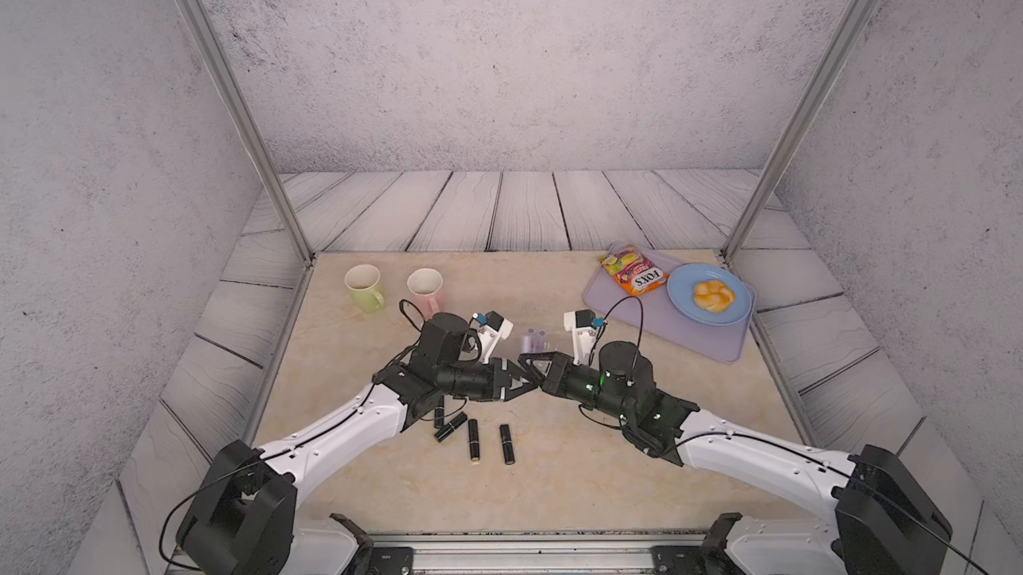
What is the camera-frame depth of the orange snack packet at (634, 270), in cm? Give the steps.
Opposite edges: (616, 249), (653, 290)
Real size ≈ 14.4 cm
Size in pixels = √((653 - 616)² + (290 - 249)²) = 55 px
Focal length ≈ 450 px
Depth = focal length × real size / size in pixels = 450 × 14.4 / 55 = 117.8 cm
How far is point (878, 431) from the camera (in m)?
0.803
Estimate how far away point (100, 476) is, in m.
0.620
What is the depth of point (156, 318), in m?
0.719
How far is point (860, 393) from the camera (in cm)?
84.2
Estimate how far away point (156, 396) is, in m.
0.720
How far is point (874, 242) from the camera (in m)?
0.800
